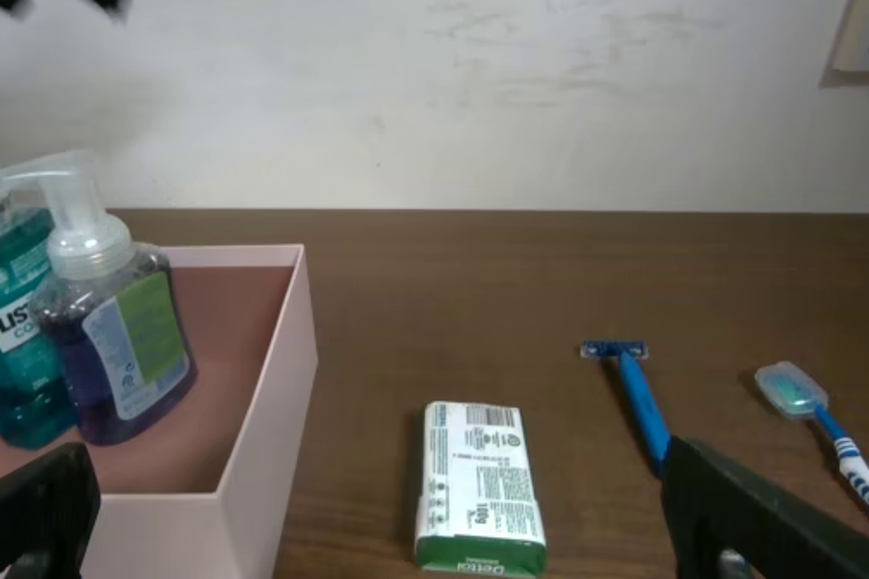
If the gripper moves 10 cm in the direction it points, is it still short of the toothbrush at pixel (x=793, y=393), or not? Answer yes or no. yes
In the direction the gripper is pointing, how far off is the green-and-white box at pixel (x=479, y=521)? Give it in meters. Something like 0.107 m.
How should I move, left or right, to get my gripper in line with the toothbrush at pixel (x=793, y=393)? The answer is right.
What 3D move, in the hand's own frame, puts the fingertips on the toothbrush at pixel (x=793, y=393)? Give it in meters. The TCP reaches the toothbrush at pixel (x=793, y=393) after a tool-frame translation of 0.251 m to the right, 0.132 m down and 0.197 m forward.
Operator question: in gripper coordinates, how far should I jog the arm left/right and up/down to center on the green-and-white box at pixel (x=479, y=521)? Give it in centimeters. Shift 5.0 cm to the right and 13.4 cm down.
